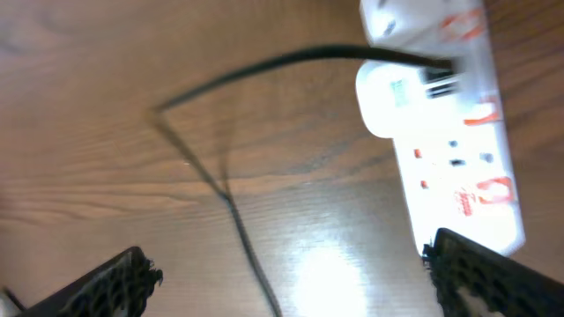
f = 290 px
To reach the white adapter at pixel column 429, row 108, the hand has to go right.
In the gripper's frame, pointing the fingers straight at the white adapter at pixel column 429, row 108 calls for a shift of 3.4 inches right and 1.1 inches up.
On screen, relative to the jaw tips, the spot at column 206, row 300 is lower.
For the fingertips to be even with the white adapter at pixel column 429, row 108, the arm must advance 3.5 inches.
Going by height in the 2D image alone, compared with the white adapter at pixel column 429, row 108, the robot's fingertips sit lower.
